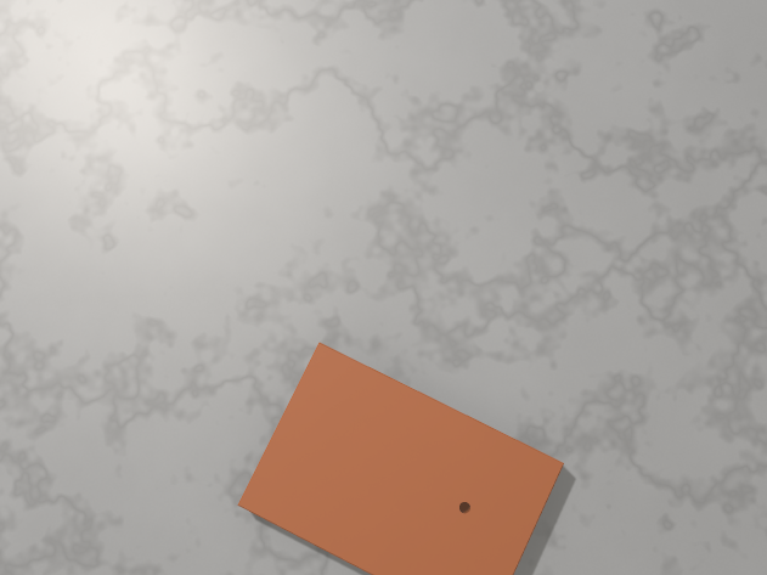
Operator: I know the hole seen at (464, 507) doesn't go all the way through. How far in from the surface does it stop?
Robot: 0.7 cm
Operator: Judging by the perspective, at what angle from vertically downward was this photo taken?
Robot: 8 deg
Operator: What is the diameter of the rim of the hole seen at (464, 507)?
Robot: 0.4 cm
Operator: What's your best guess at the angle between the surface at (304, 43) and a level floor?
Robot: 0 deg
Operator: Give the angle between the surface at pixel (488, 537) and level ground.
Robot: 0 deg
